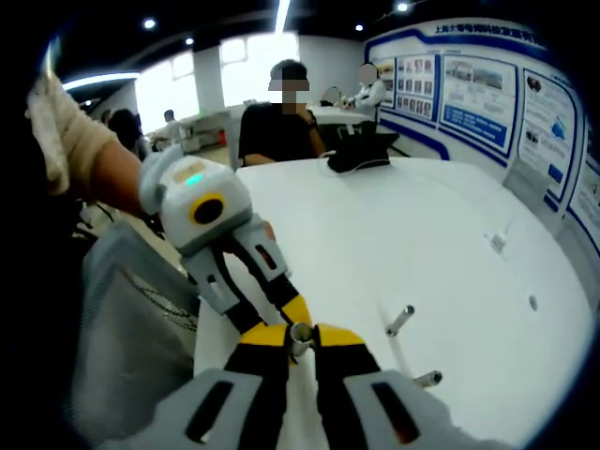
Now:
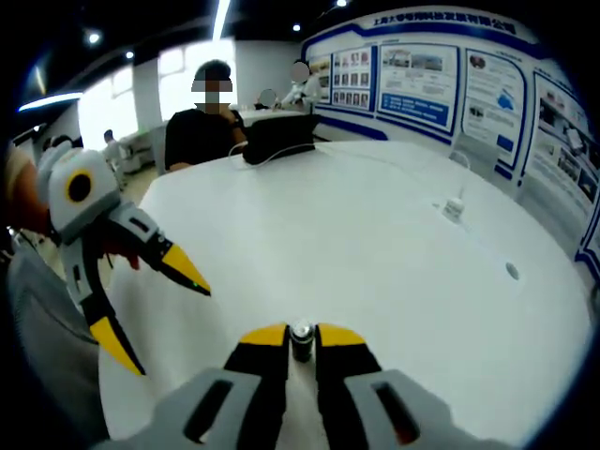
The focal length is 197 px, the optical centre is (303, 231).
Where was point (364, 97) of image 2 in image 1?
[427, 105]
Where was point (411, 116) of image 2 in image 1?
[471, 132]
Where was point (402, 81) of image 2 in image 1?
[464, 94]
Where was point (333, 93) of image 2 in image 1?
[397, 98]
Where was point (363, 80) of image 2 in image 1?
[426, 88]
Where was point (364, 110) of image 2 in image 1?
[426, 119]
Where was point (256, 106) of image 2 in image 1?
[321, 102]
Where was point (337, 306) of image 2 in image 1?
[411, 304]
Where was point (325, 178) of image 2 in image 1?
[402, 198]
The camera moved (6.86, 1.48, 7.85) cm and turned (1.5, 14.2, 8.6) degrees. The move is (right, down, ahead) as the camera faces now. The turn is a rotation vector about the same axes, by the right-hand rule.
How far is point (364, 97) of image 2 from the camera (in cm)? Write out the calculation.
In image 1: (427, 105)
Lens distortion: too large to triangulate
Estimated depth ≈ 236.5 cm
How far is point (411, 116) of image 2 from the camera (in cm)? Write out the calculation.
In image 1: (471, 132)
Lens distortion: too large to triangulate
Estimated depth ≈ 183.3 cm
